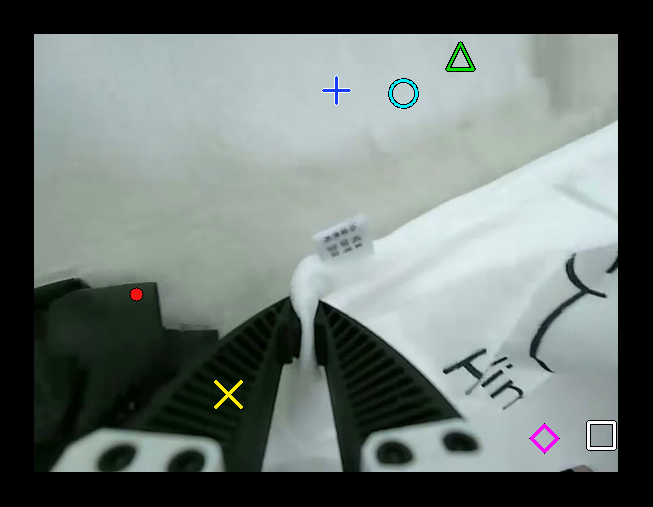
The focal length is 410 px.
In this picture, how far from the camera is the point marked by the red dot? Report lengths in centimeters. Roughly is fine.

It's roughly 18 cm from the lens.

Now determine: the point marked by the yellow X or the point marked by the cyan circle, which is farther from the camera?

The point marked by the cyan circle lies farther out.

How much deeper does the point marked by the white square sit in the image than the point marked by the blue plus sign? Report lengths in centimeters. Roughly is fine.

Just about 7 cm.

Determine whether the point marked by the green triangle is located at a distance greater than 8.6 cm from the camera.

yes

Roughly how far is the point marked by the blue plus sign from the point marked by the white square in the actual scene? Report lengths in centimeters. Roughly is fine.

23 cm or so.

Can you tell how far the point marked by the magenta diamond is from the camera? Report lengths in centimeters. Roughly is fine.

About 23 cm.

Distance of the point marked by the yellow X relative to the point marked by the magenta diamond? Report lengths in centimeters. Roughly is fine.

I get 21 cm.

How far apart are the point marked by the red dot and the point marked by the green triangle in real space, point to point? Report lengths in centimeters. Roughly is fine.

About 16 cm.

